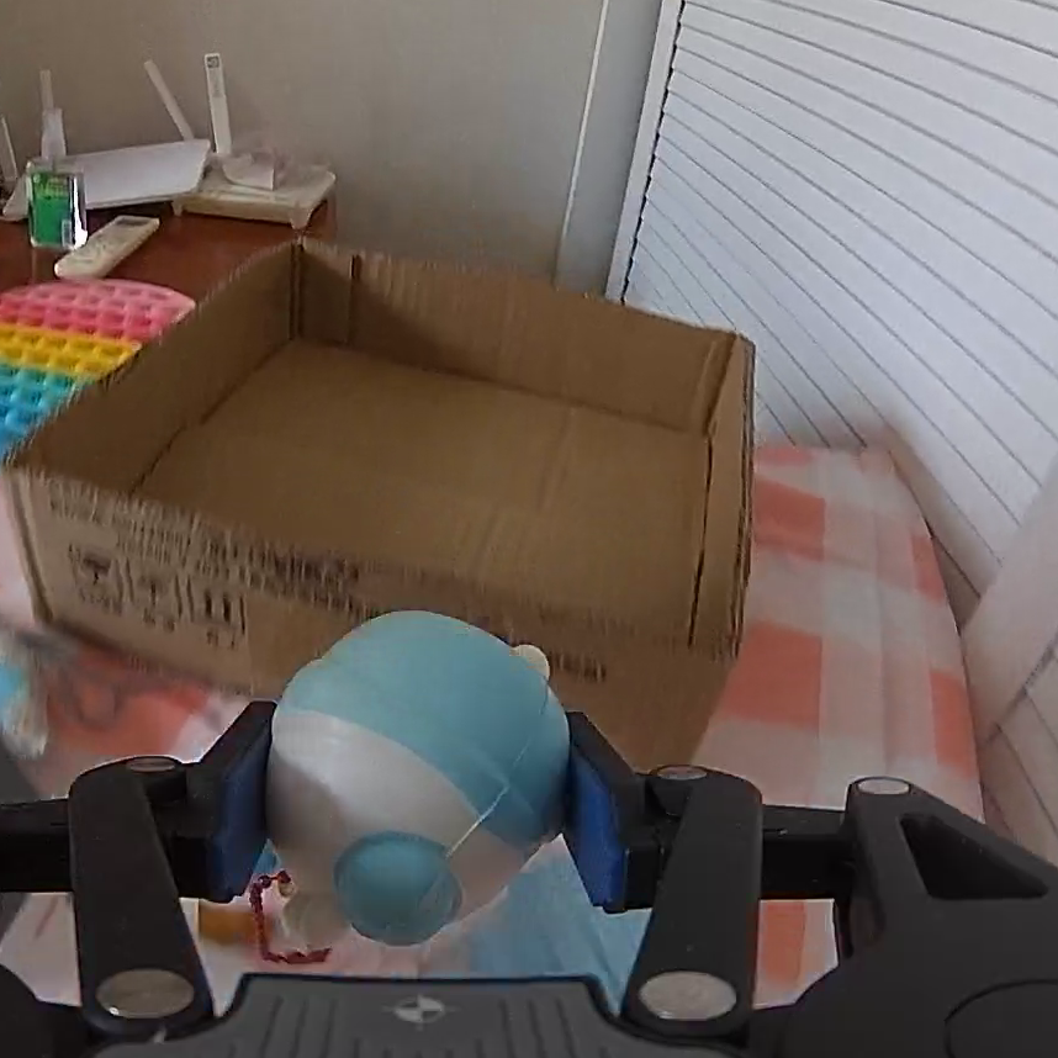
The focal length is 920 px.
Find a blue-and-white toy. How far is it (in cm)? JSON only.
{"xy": [419, 746], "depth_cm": 11.1}
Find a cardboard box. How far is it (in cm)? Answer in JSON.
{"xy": [358, 434], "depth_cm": 44.7}
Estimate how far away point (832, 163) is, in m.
0.570
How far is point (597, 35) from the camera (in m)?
0.899
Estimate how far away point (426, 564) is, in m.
0.372
